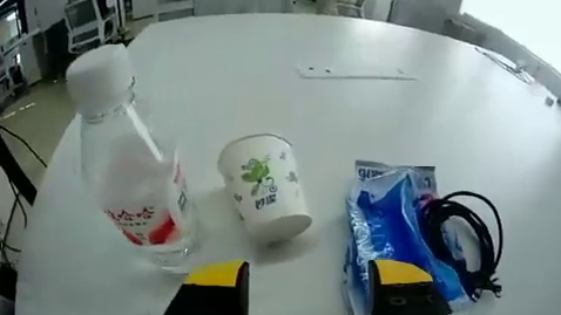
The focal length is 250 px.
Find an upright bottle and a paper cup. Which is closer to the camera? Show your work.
Upright bottle: at (128, 169), depth ≈ 9.4 cm
Paper cup: at (264, 186), depth ≈ 18.5 cm
Compare the depths: 9.4 < 18.5
Closer to the camera: upright bottle
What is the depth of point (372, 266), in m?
0.093
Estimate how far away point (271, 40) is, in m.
0.600
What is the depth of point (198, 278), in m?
0.086
